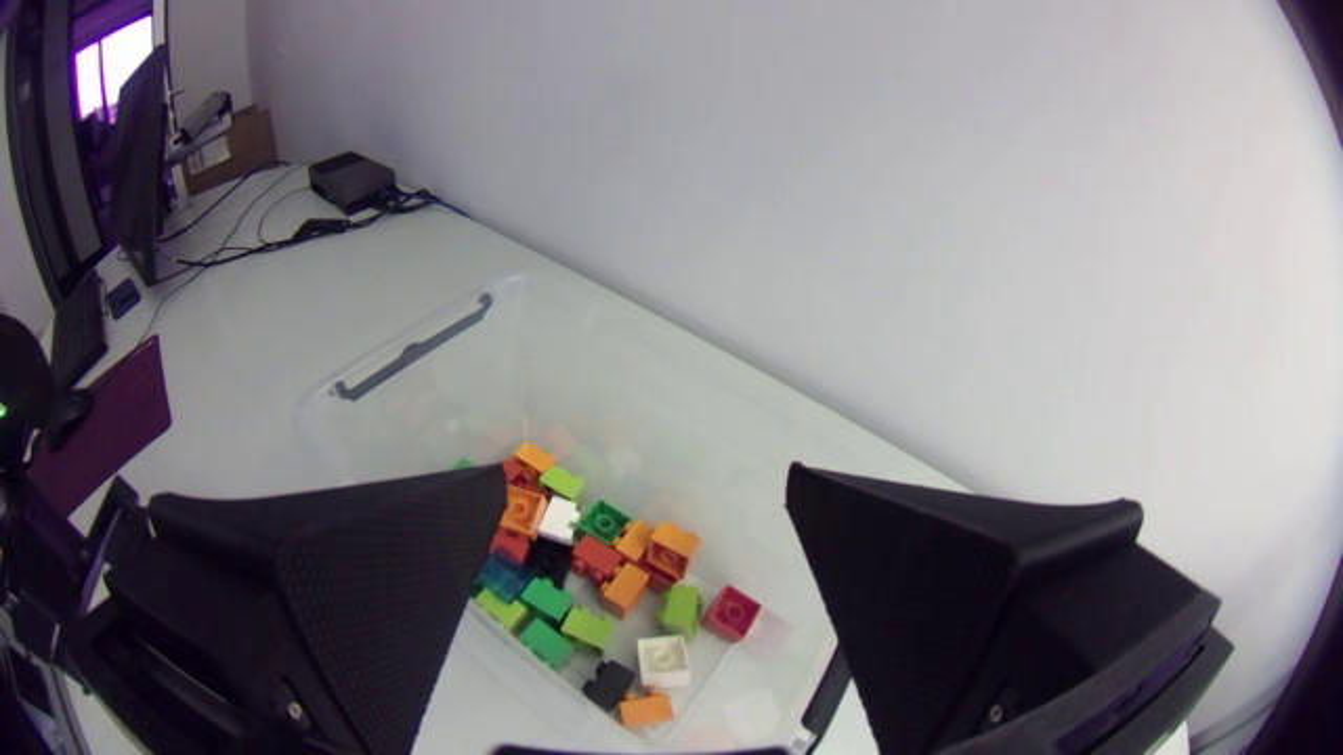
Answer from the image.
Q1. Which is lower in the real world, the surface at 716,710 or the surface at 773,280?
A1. surface at 716,710

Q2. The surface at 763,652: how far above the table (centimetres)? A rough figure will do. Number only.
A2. 0

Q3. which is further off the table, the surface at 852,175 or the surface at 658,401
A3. surface at 852,175

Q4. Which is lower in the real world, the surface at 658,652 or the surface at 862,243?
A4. surface at 658,652

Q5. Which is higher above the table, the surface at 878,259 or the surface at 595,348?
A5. surface at 878,259

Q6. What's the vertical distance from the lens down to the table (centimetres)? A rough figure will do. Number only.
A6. 35

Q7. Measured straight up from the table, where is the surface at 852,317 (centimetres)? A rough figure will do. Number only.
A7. 11

